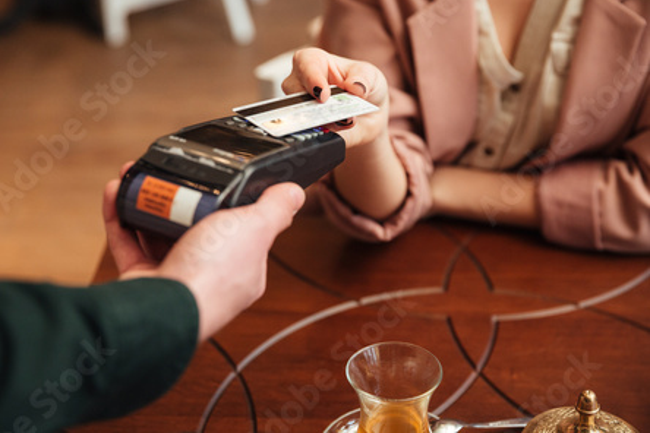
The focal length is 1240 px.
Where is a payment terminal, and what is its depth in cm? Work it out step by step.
Location: (218, 171)
Edges: (119, 198), (341, 139)
Size in the image = sqrt((341 - 119)^2 + (198 - 139)^2) = 230 px
Physical size ≈ 13.9 cm
Distance = focal length * physical size / size in the image = 1240 * 13.9 / 230 = 74.9 cm
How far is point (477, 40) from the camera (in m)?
1.044
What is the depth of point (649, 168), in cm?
99.8
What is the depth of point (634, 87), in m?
1.001
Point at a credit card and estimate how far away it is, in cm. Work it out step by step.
Location: (303, 111)
Edges: (239, 116), (375, 106)
Size in the image = sqrt((375 - 239)^2 + (116 - 106)^2) = 136 px
Physical size ≈ 9.0 cm
Distance = focal length * physical size / size in the image = 1240 * 9.0 / 136 = 82.1 cm
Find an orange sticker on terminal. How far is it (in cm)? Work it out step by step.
Location: (157, 196)
Edges: (141, 187), (172, 206)
Size in the image = sqrt((172 - 141)^2 + (206 - 187)^2) = 36 px
Physical size ≈ 2.1 cm
Distance = focal length * physical size / size in the image = 1240 * 2.1 / 36 = 72.3 cm
